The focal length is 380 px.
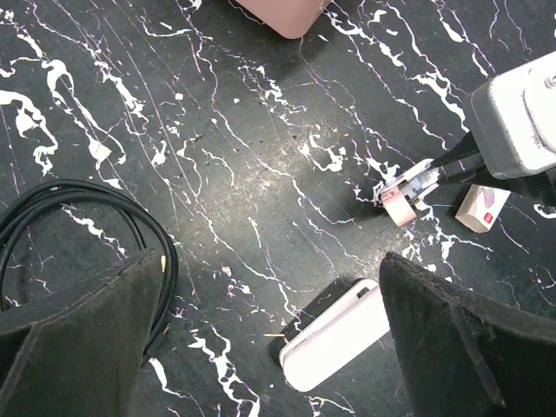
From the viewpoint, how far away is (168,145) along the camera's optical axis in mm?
315

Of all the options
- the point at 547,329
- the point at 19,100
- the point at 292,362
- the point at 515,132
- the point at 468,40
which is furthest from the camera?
the point at 468,40

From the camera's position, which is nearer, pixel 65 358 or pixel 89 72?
pixel 65 358

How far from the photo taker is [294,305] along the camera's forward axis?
318mm

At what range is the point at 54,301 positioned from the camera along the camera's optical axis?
9.0 cm

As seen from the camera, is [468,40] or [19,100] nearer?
[19,100]

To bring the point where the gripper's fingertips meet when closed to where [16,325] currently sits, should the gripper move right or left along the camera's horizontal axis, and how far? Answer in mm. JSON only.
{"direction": "left", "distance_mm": 49}

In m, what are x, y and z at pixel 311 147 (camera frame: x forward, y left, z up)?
(0.335, -0.030, 0.054)

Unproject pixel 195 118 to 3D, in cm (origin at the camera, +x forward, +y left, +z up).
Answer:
(32.1, 7.1, 7.7)

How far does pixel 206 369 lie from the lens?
30.1 centimetres

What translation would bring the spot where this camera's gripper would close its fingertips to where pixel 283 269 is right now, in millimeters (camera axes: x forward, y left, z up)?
(170, -8, -33)

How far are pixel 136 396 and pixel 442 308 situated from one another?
0.910 ft

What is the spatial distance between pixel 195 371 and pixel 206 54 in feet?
0.879

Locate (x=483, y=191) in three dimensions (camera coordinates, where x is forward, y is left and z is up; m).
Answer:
(0.334, -0.183, 0.015)

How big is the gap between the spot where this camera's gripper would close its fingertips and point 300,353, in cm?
15.9

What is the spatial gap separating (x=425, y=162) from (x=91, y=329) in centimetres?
31.9

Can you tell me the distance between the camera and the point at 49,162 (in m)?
0.299

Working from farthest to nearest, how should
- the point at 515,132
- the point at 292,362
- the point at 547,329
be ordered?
1. the point at 292,362
2. the point at 515,132
3. the point at 547,329

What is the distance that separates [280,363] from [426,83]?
0.948 ft

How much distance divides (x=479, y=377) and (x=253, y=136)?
0.276m

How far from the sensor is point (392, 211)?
10.62 inches

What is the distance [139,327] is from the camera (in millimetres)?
124

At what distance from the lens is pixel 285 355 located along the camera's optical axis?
290 mm

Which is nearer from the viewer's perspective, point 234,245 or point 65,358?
point 65,358

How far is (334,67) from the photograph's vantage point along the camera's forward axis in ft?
1.137

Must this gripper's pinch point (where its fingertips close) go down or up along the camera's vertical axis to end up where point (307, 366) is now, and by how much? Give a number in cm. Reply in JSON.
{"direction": "down", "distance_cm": 9.7}

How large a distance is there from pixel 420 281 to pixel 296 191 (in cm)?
22.5
